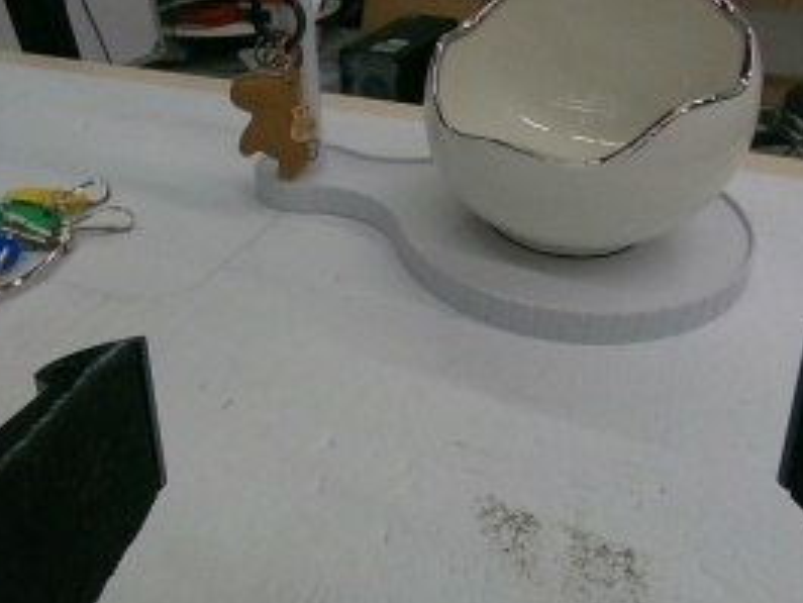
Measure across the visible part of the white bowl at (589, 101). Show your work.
Real span ≈ 12.4 cm
Edge pixels: (425, 115), (756, 115)
Span in the image = 756 - 425 = 331 px
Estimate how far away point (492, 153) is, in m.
0.24
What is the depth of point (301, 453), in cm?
22.1
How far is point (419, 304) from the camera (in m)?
0.28
